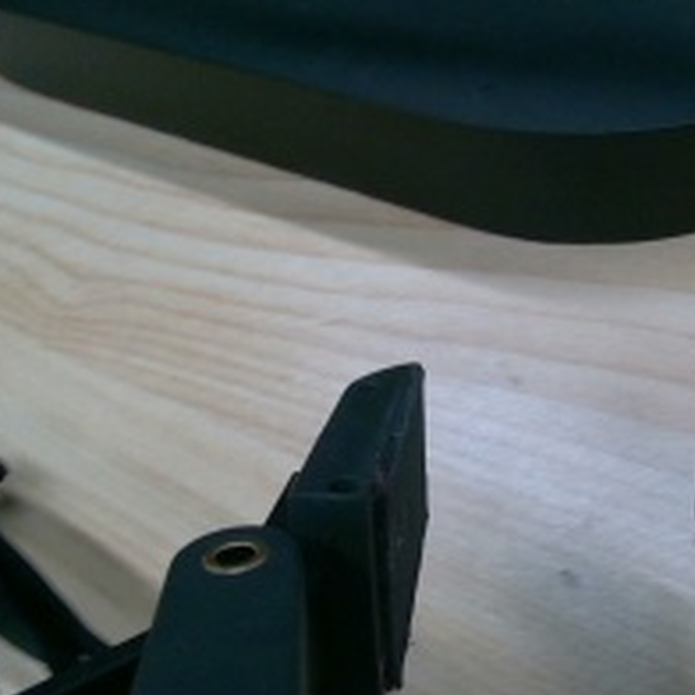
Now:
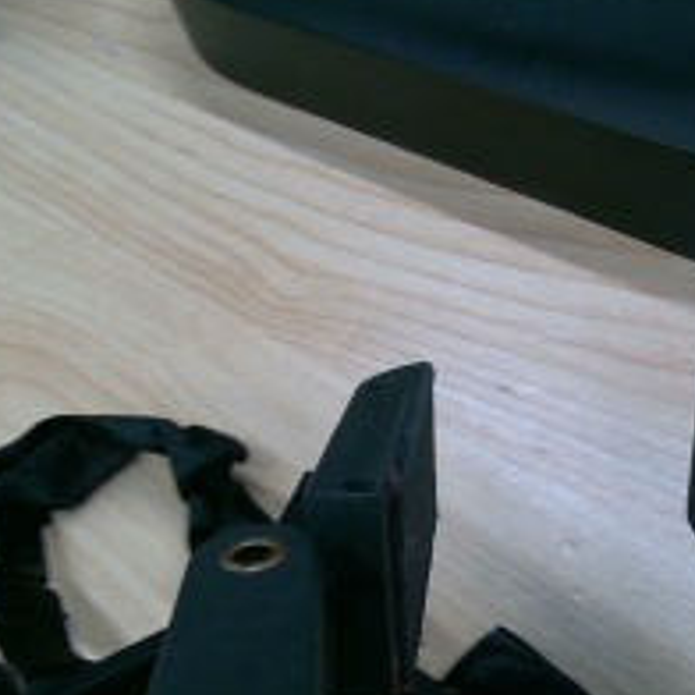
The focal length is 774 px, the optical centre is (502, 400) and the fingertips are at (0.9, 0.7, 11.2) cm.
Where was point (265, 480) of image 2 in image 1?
[32, 497]
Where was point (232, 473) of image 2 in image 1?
out of view
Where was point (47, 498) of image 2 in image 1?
out of view
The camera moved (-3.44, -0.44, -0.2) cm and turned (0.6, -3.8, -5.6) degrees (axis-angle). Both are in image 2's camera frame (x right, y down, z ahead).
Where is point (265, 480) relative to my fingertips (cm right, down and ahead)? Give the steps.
In image 1: (32, 497)
Lens distortion: small
Without the rotation = (32, 497) rotated by (-0.6, 3.8, 5.6) degrees = (92, 459)
Parallax in x = 92 - 265 = -173 px
Pixels from centre = 92 - 502 = -410 px
Depth = (focal length * move right - pixels from centre * move ahead) / parallax = (774 * (-3.44) - (-410) * (-0.2)) / (-173) = (-2662.56 - 82) / (-173) = -2744.56 / (-173) = 15.9 cm
Right of the camera = (x - centre x) * depth / focal length = (265 - 502) * 15.9 / 774 = -4.9 cm
Down from the camera = (y - centre y) * depth / focal length = (480 - 400) * 15.9 / 774 = 1.6 cm
From the fingertips = (right, down, depth) - fingertips = (-4.9, 1.6, 15.9) - (0.9, 0.7, 11.2) = (-5.8, 0.9, 4.7) cm
Between the fingers? no
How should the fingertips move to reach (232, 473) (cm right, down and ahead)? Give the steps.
In image 1: out of view, so can't triangulate
Depth by eye: about 14.7 cm
Right of the camera = (x - centre x) * depth / focal length = (232 - 502) * 14.7 / 774 = -5.1 cm
Down from the camera = (y - centre y) * depth / focal length = (473 - 400) * 14.7 / 774 = 1.4 cm
From the fingertips = (right, down, depth) - fingertips = (-5.1, 1.4, 14.7) - (0.9, 0.7, 11.2) = (-6.0, 0.7, 3.5) cm
Between the fingers? no
